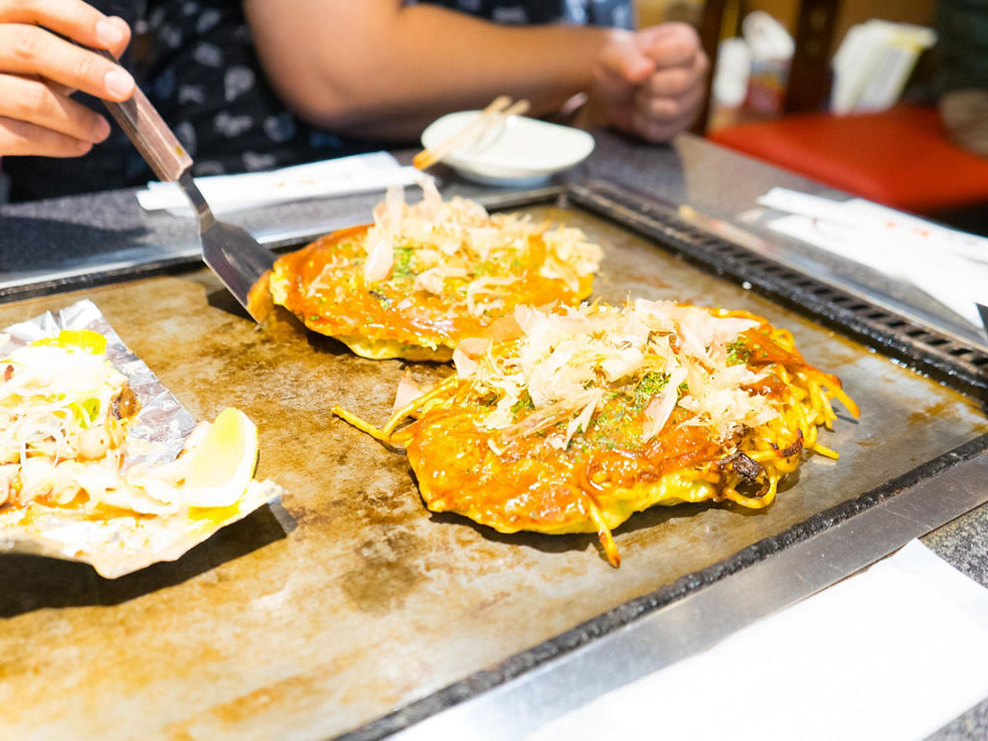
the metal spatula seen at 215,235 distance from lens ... 27.3 inches.
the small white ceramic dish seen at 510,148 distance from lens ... 34.8 inches.
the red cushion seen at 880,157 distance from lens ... 49.6 inches.
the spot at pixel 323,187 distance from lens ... 32.6 inches.
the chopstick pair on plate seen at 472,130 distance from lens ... 34.2 inches.
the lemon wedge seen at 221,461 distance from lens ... 20.5 inches.
